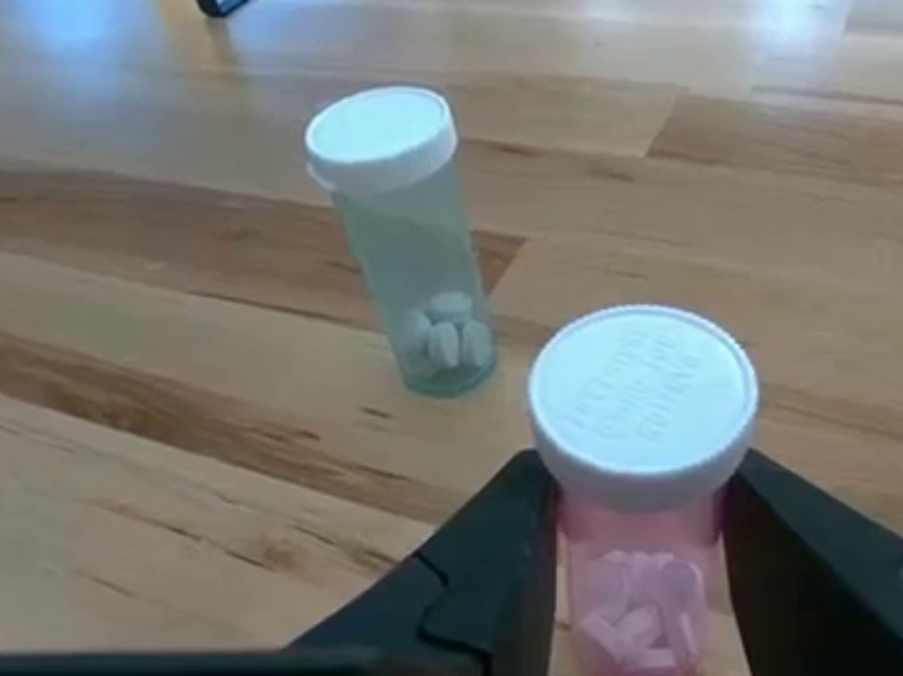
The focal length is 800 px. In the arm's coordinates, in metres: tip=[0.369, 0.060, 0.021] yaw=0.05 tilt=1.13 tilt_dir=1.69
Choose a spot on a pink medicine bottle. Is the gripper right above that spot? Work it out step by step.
Pink medicine bottle: at (641, 377)
Spot straight below the gripper: (650, 479)
Error right in the picture: about 0.000 m
Error up in the picture: about 0.000 m
Picture right, in the arm's axes = (cos(yaw), sin(yaw)) = (cos(0.05), sin(0.05)) = (0.999, 0.050)
Picture up, in the arm's axes = (-sin(yaw), cos(yaw)) = (-0.050, 0.999)
Move = error right * picture right + error up * picture up = 0.000 * (0.999, 0.050) + 0.000 * (-0.050, 0.999) = (0.000, 0.000) m
New position = tip + move = (0.369, 0.060) + (0.000, 0.000) = (0.369, 0.060) m
Length of the move = sqrt(0.000^2 + 0.000^2) = 0.000 m
Lined up (within 0.02 m)? 0.000 < 0.02, so yes
